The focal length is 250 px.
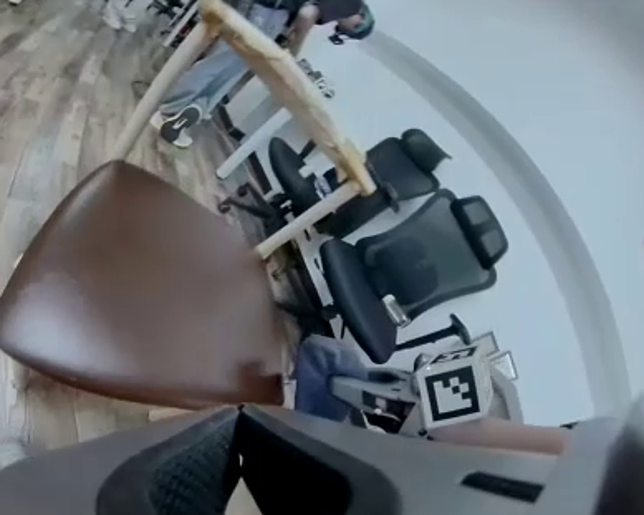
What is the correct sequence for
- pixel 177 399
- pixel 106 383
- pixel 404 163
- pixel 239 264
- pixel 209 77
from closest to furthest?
pixel 106 383
pixel 177 399
pixel 239 264
pixel 209 77
pixel 404 163

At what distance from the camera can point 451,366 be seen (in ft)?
0.816

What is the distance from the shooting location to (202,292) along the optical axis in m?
0.317

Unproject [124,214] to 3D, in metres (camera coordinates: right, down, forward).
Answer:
(-0.248, -0.065, 0.257)

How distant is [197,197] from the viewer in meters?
1.157

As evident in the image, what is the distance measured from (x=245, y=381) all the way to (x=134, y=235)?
0.249 metres

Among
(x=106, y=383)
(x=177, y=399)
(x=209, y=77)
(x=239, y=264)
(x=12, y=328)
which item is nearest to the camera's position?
(x=12, y=328)

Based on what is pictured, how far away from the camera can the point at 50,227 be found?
0.162 m

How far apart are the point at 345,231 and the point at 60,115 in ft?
4.684

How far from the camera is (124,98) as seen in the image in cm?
102.1

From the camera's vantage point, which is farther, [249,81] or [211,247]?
[249,81]

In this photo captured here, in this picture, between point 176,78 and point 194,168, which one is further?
point 194,168

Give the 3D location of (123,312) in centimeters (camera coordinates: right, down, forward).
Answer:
(-20.1, 5.4, 19.8)

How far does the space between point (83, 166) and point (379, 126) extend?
169.8 cm

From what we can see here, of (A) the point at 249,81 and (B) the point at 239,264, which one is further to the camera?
(A) the point at 249,81

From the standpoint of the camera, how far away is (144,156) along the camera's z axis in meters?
0.946

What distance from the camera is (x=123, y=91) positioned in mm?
1040

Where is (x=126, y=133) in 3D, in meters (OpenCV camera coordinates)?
(-0.272, -0.200, 0.282)

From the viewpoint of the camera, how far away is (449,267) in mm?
1238

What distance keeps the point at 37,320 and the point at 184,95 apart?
1371mm

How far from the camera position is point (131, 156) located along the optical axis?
868 mm

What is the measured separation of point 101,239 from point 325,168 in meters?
1.582

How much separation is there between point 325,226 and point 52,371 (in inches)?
49.33
